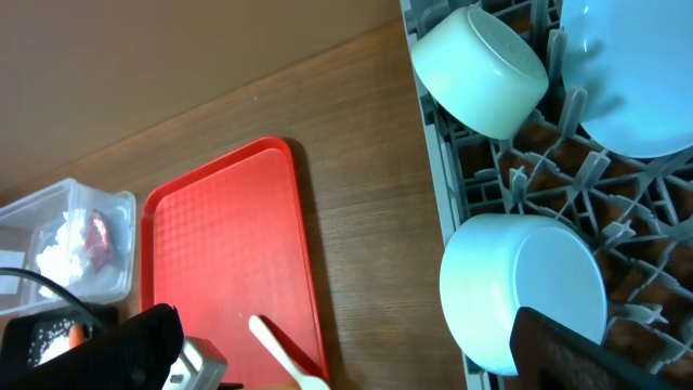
- left or right: which way must the pale blue plate at (639,75) shift to be centred horizontally in the frame?
= left
- Which way, left or right, should the pale blue plate at (639,75) be dragged across the image to reach the light blue bowl at (524,287)?
= left
- Is the pale green bowl at (475,54) narrow enough to fit between gripper fingers that open to 8 centimetres? (Y/N)
= N
